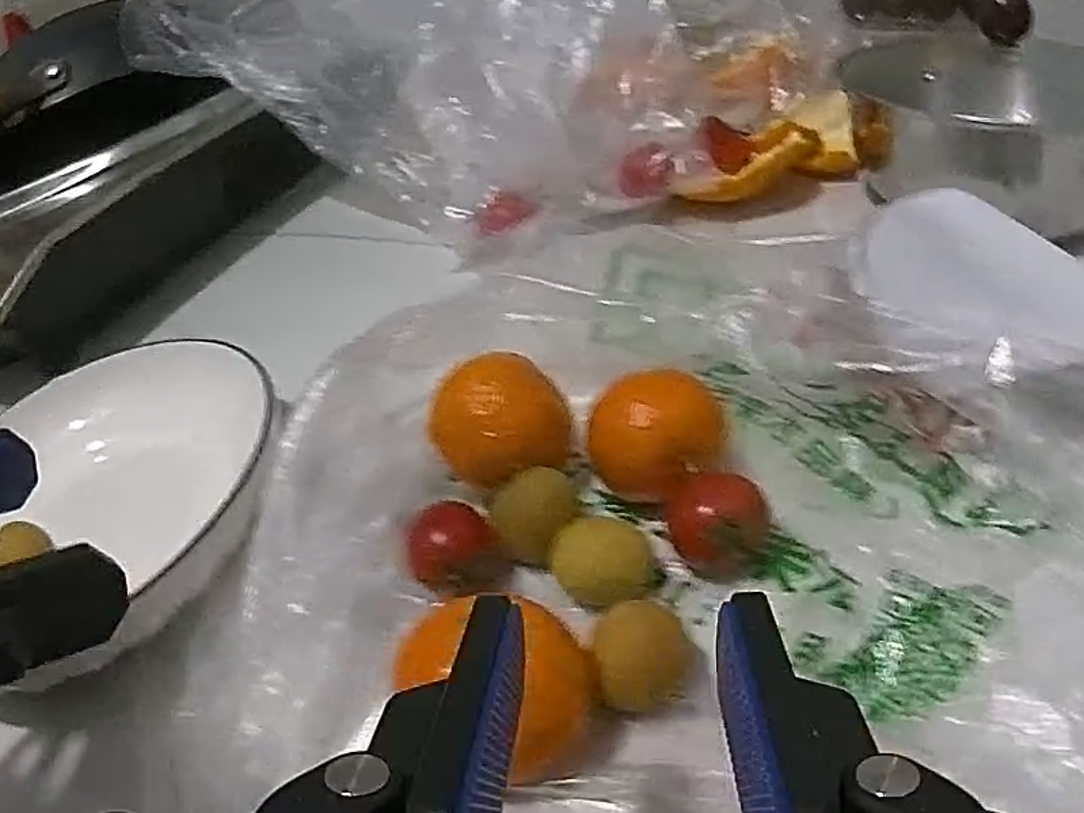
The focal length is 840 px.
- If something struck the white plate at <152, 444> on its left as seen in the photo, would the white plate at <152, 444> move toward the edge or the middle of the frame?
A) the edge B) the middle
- B) the middle
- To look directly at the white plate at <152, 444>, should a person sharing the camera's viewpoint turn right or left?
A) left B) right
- A) left
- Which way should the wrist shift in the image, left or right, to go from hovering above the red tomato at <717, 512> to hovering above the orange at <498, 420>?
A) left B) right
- A) left
